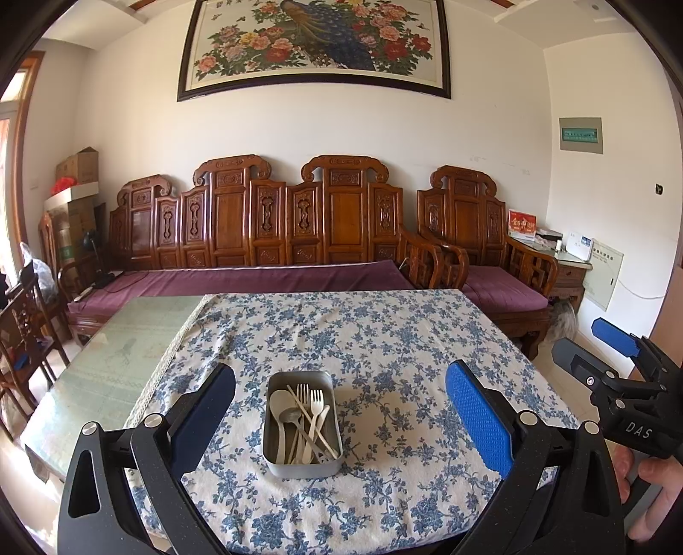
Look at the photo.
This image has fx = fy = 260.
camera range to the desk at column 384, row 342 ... 68.7 centimeters
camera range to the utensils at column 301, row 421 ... 43.0 centimeters
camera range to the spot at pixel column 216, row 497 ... 28.1 centimeters
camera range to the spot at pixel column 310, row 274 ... 140.2 centimeters
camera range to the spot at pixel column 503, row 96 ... 127.4 centimeters
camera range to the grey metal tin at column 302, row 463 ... 35.0 centimeters
